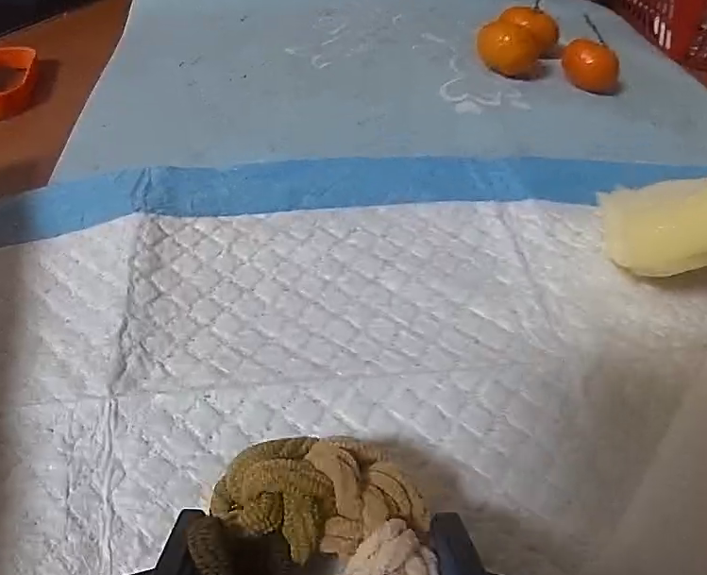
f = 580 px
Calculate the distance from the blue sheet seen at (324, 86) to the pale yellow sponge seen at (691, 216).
I get 18.5 cm.

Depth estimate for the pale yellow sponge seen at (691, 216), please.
Roughly 15.2 cm from the viewpoint.

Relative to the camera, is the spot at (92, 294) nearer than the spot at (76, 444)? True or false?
false

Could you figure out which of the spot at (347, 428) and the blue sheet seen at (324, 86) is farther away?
The blue sheet seen at (324, 86) is farther.

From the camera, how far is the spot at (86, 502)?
Approximately 12.1 cm.

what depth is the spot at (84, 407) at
That's 14.0 cm.

